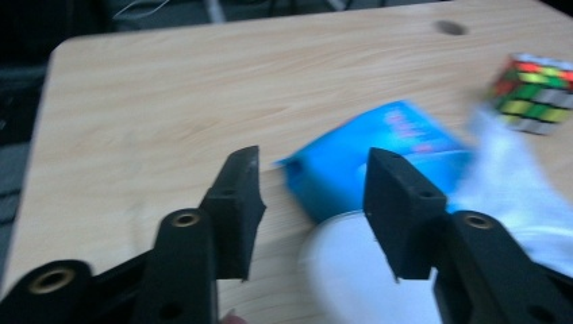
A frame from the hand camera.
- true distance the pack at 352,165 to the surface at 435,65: 284 mm.
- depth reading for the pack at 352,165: 190 mm.
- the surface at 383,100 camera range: 333 mm.
